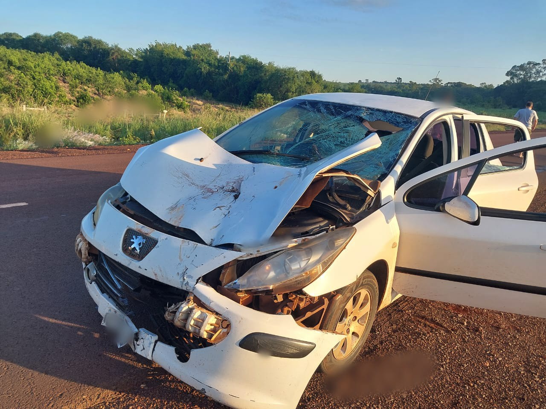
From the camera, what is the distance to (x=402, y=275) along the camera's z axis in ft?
9.75

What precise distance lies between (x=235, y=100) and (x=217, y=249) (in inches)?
2157

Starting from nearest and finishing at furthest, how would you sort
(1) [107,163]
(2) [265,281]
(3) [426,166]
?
(2) [265,281]
(3) [426,166]
(1) [107,163]

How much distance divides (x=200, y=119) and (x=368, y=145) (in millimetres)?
14656

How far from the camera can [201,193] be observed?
8.91ft

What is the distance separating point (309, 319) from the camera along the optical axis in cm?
222

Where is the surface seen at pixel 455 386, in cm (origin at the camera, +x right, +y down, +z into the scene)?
(112, 112, 260)

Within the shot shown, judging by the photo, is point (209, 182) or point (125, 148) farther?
point (125, 148)

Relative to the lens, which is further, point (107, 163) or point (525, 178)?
point (107, 163)

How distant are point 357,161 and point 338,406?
1.75 m

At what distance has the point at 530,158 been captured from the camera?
359 centimetres

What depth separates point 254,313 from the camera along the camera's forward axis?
2.00 meters

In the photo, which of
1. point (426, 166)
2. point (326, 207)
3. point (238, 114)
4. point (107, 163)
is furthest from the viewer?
point (238, 114)

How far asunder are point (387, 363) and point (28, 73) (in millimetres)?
42374

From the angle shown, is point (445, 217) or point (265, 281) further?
point (445, 217)

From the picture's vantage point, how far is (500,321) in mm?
3516

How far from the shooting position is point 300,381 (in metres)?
2.09

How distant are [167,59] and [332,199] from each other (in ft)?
213

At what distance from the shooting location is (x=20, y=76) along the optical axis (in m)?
34.6

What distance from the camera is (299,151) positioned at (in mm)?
3547

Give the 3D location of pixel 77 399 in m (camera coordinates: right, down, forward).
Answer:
(-1.05, 1.04, 2.26)

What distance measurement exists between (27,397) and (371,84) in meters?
7.57

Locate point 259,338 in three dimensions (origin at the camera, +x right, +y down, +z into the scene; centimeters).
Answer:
(-6, 63, 197)
